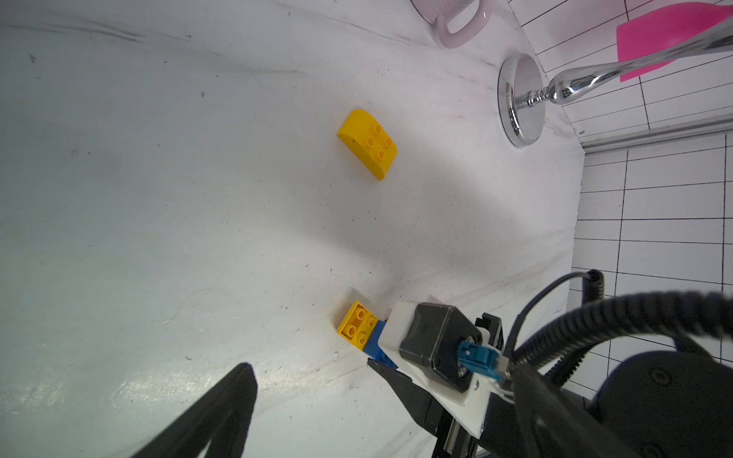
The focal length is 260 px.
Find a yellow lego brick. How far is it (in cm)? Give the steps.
Position in the image: (362, 134)
Edge pixels: (347, 117), (390, 164)
Apparent size = sqrt((390 - 347)^2 + (164 - 117)^2) = 64 px
True size: about 6.1 cm
Distance from the camera = focal length * true size / apparent size = 260 * 6.1 / 64 = 24.8 cm
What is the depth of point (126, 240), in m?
0.156
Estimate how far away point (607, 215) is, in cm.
69.6
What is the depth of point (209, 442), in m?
0.072
